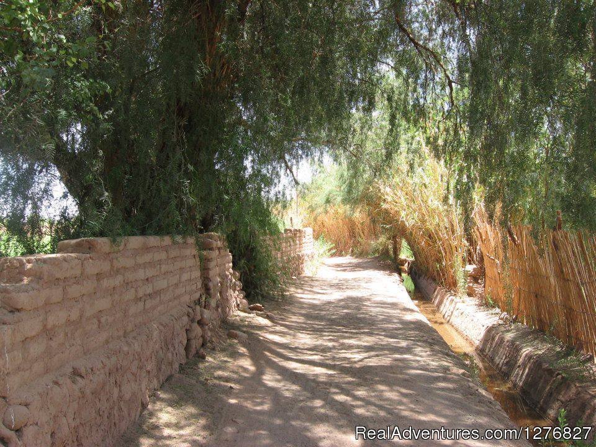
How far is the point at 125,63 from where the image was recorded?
17.3ft

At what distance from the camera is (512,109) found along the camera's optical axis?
5.97 metres

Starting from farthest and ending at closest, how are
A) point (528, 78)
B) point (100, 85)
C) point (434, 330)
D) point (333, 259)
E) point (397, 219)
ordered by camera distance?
point (333, 259), point (397, 219), point (434, 330), point (528, 78), point (100, 85)

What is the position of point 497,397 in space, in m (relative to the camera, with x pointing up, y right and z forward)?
(-2.18, 2.50, 6.37)

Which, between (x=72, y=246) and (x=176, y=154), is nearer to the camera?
(x=72, y=246)

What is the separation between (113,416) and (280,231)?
7612mm

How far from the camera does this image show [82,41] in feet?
13.5

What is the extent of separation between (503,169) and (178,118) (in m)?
4.00

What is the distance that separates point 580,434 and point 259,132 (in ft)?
16.9

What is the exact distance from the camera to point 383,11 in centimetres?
762

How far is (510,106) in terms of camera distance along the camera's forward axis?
6160 millimetres

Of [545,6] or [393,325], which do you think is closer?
[545,6]

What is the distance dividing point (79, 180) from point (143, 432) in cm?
249

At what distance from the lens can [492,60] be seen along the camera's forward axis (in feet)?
20.5

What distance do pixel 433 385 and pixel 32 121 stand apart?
448 cm

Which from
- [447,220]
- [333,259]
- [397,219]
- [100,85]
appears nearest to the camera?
[100,85]

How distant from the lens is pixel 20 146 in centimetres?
422

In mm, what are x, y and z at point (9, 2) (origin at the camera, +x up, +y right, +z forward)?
(1623, -2120, 3734)

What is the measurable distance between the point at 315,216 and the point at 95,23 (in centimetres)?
2444

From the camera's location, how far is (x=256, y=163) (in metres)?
7.60

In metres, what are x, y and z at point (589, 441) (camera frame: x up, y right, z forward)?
(-1.86, 2.48, 4.32)

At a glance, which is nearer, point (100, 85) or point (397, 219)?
point (100, 85)

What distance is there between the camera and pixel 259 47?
273 inches
